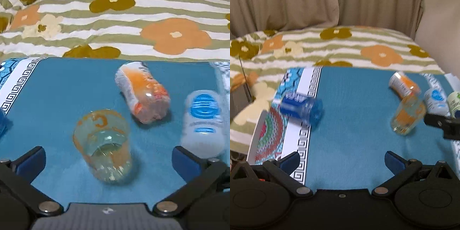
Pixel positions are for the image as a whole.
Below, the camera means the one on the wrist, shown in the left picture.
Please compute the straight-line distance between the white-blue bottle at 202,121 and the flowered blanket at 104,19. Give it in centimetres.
Roughly 82.9 cm.

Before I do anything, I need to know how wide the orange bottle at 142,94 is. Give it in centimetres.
Roughly 5.5 cm.

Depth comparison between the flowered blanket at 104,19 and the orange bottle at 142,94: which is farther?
The flowered blanket.

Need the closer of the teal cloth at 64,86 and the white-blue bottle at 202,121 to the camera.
The white-blue bottle.

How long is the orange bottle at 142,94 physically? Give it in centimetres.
Roughly 9.8 cm.

